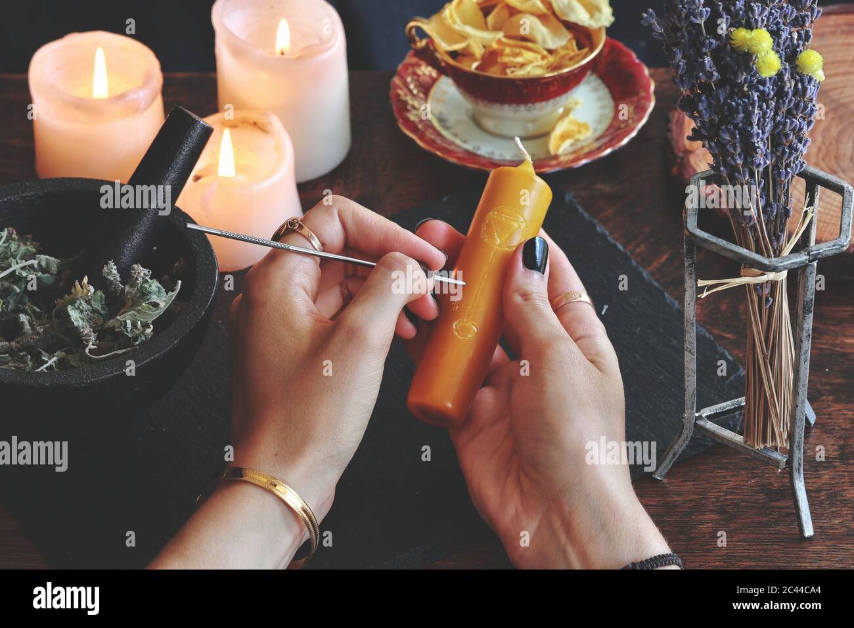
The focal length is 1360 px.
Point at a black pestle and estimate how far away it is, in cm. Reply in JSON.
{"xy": [150, 200], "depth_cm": 62.6}
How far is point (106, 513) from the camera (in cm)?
63.7
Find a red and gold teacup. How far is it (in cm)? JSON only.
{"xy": [512, 92], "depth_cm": 77.7}
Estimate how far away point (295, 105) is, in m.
0.77
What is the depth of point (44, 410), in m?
0.58
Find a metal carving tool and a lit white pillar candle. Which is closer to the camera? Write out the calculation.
Metal carving tool: at (305, 250), depth ≈ 64.2 cm
Lit white pillar candle: at (244, 184), depth ≈ 71.7 cm
Comparison: 64.2 < 71.7
Answer: metal carving tool
